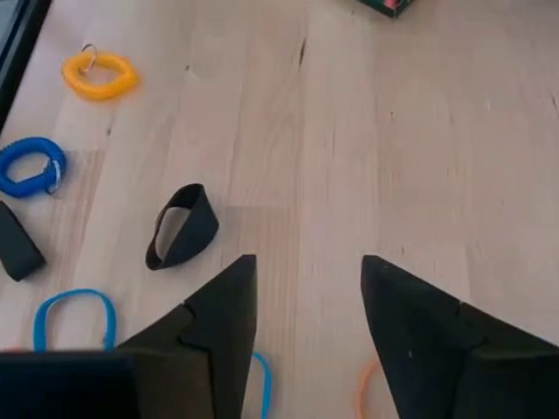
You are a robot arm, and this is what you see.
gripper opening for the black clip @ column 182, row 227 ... 5.1 cm
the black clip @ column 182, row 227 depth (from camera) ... 21.8 cm
